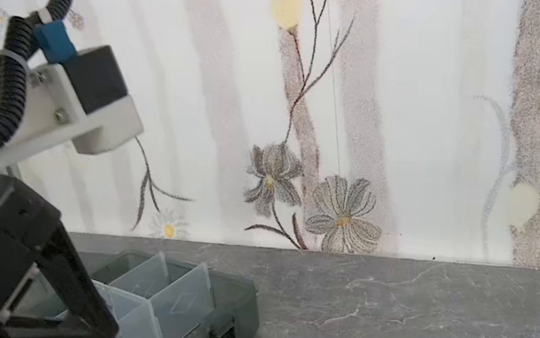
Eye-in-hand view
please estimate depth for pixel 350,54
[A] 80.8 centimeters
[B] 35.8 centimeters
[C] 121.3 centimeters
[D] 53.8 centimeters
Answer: D
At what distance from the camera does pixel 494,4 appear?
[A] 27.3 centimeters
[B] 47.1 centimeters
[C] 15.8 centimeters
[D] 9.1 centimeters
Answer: B
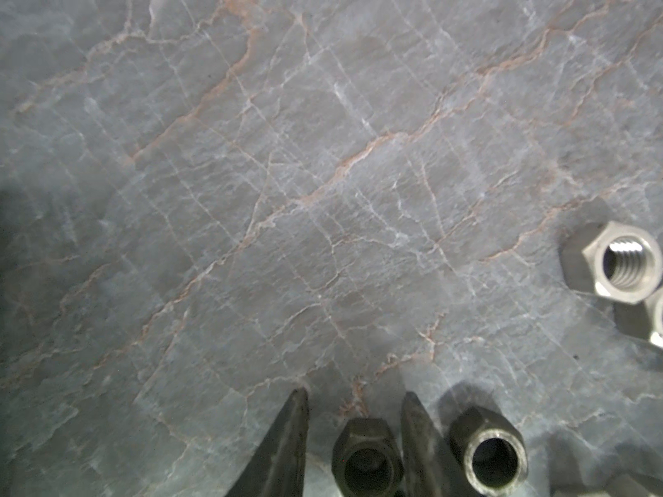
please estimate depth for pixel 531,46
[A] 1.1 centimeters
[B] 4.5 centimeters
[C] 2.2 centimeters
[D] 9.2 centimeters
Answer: D
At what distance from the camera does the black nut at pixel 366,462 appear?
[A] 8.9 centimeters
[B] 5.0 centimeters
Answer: A
